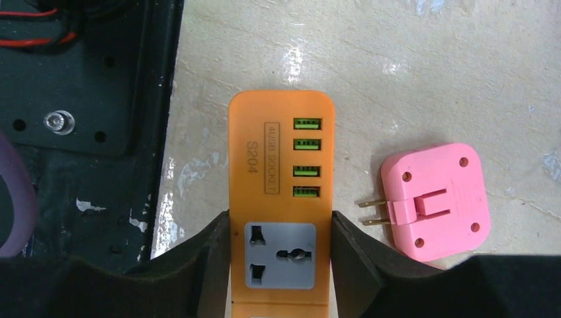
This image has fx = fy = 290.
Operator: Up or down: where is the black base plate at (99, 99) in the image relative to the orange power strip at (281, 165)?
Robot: Up.
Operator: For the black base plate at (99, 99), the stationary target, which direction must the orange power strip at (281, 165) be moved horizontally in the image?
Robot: Left.
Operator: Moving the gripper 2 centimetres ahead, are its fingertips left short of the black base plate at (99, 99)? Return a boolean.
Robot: True
